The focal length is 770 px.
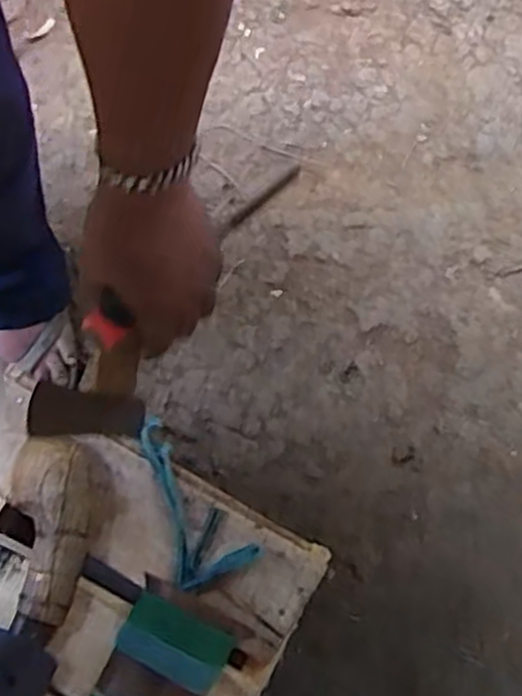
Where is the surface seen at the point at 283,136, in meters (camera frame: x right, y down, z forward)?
(0.030, -0.282, 1.047)

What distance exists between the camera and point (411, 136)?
3.382 ft

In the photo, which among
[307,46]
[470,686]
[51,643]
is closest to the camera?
[51,643]

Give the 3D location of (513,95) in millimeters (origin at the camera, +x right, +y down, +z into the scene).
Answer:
(336, -334, 1039)

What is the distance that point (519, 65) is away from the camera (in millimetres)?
1050

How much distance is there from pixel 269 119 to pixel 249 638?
0.695 m

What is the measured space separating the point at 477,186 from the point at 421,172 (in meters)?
0.075

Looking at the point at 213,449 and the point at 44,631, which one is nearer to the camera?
the point at 44,631

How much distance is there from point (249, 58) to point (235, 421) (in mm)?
528

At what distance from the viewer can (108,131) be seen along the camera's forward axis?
0.468 m

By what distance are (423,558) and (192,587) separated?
32.7cm

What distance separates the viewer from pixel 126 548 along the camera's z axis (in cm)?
67.5

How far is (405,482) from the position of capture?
0.890 m

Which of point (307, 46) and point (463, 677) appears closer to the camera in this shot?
point (463, 677)

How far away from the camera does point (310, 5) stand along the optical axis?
44.07 inches

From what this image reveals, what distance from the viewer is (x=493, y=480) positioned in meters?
0.886

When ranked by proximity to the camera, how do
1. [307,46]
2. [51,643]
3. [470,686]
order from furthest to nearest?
[307,46] → [470,686] → [51,643]

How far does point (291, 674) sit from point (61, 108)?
79.1cm

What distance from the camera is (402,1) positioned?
1.104 meters

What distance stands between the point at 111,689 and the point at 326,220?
61.4 centimetres

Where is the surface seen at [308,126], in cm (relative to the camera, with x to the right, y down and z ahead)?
(6.3, -29.5, 104.5)

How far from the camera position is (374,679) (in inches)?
32.82

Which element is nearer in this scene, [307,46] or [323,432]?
[323,432]
